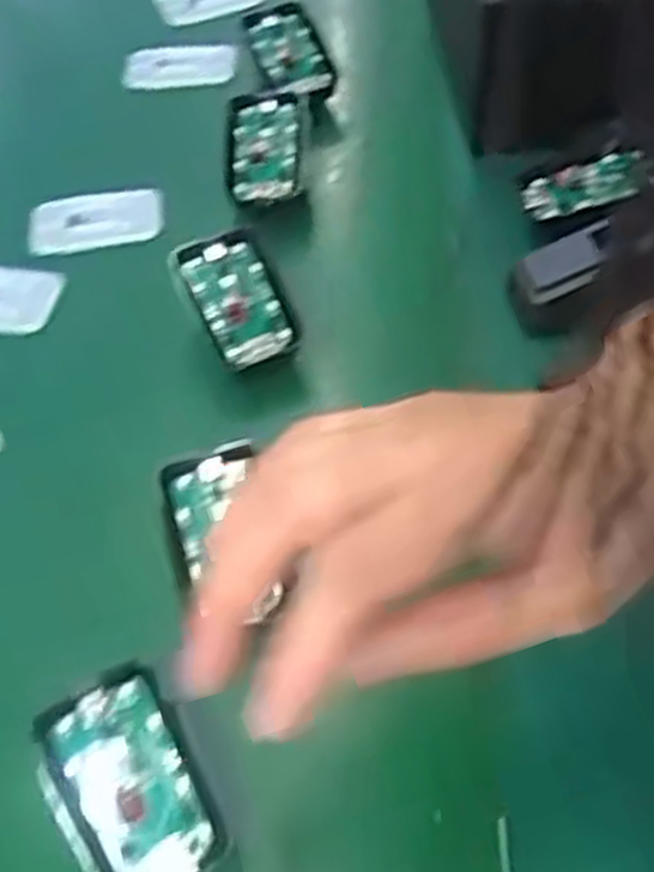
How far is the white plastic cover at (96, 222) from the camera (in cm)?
52.4
